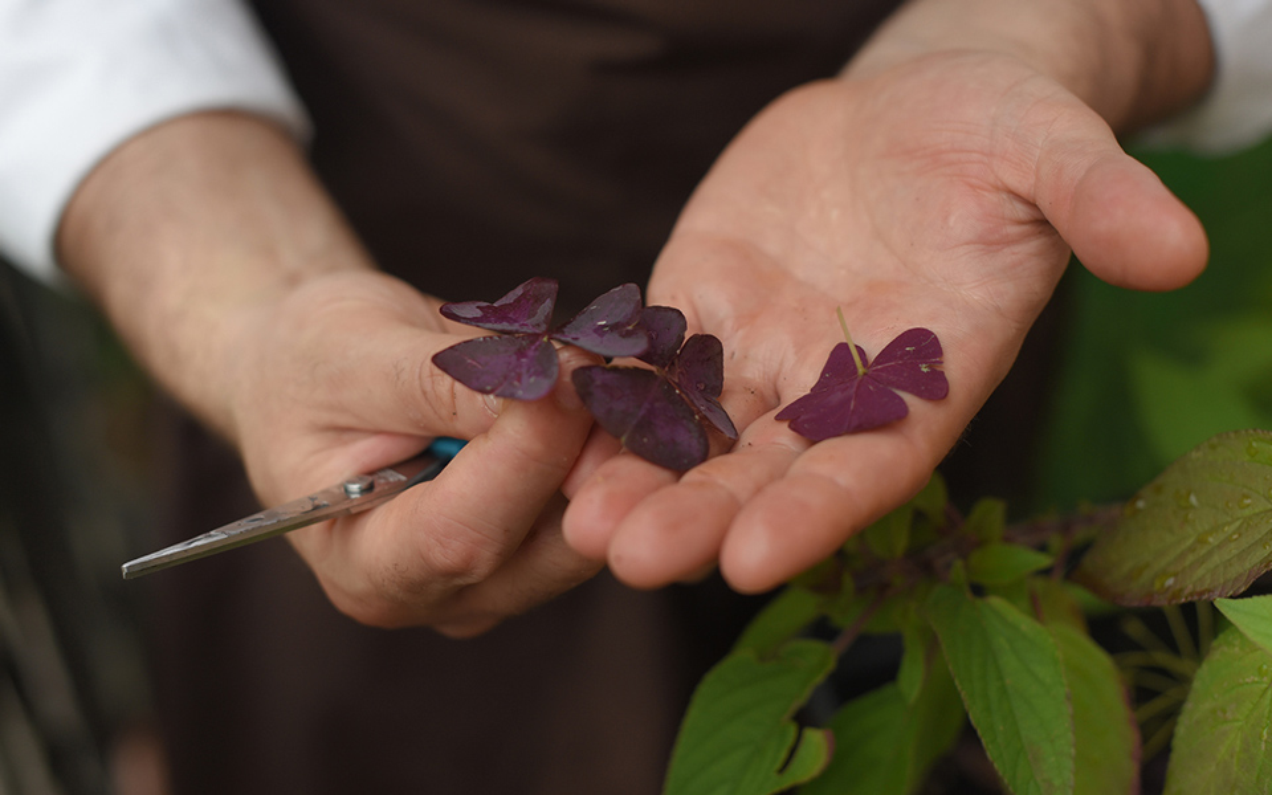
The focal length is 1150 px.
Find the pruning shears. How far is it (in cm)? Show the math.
Pixel: (305, 509)
Opposite edges: (125, 575), (461, 445)
Apparent span = sqrt((461 - 125)**2 + (575 - 445)**2) = 360 px
Physical span ~ 8.7 cm
Distance from the camera = focal length * physical span / apparent span = 1150 * 8.7 / 360 = 27.8 cm
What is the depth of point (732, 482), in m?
0.247
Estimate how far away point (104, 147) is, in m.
0.388
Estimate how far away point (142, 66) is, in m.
0.388
